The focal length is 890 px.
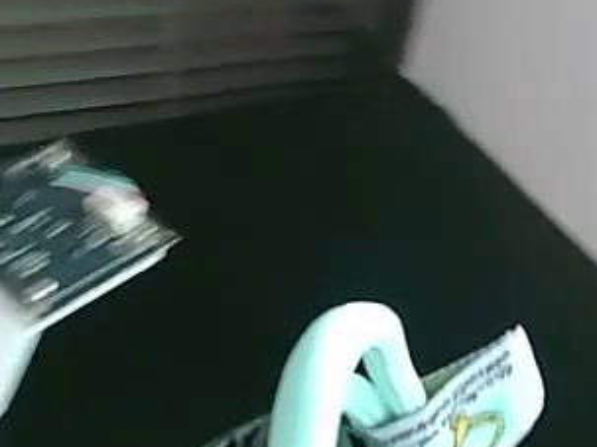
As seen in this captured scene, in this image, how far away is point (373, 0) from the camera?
2.267ft

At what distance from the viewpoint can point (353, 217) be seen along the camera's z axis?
0.590 m

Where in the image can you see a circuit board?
(42, 225)

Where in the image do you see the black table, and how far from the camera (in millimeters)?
[310,186], 612 millimeters

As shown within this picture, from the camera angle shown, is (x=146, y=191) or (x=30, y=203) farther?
(x=146, y=191)

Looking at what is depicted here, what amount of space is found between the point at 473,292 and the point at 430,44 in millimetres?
232

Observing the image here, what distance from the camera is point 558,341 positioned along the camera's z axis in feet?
1.702

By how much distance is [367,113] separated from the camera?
68.8cm

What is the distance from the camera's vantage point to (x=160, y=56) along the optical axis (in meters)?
0.655

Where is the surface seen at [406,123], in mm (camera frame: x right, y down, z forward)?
(83, -77, 682)

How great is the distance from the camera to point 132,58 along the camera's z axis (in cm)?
64.5

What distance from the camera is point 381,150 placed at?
65.2cm

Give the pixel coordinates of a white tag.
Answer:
(483, 406)

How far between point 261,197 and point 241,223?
1.20 inches

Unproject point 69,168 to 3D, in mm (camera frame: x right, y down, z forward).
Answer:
(-51, -12, 208)

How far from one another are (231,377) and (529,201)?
263 millimetres

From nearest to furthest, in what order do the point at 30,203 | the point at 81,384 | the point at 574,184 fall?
the point at 30,203 → the point at 81,384 → the point at 574,184

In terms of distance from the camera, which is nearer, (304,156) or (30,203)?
(30,203)

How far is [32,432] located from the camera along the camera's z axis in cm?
43.7
